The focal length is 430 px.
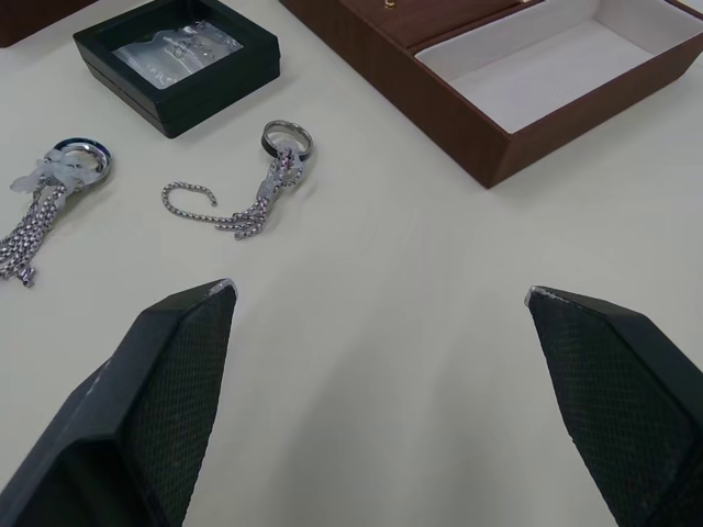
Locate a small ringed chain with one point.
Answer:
(270,181)

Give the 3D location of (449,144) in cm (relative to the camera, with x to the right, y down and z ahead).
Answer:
(4.4, -5.2, 18.9)

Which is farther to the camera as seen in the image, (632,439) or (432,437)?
(432,437)

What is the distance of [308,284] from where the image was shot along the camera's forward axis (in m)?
0.15

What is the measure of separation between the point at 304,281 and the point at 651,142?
0.18 m

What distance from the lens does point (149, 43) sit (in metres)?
0.21

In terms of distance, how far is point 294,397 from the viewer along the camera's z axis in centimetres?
12.7

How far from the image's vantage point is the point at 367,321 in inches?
5.73

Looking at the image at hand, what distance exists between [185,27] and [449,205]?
16.2 centimetres

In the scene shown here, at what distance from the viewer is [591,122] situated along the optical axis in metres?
0.20

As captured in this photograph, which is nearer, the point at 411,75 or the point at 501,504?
the point at 501,504

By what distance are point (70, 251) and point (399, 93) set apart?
15.3cm

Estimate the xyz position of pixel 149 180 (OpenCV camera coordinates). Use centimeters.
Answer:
(-8.2, -3.3, 17.4)

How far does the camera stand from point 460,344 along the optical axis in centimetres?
14.1

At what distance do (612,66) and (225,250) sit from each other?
0.23m

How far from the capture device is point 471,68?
21.9cm

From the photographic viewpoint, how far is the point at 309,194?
0.17m

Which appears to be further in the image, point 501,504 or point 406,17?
point 406,17
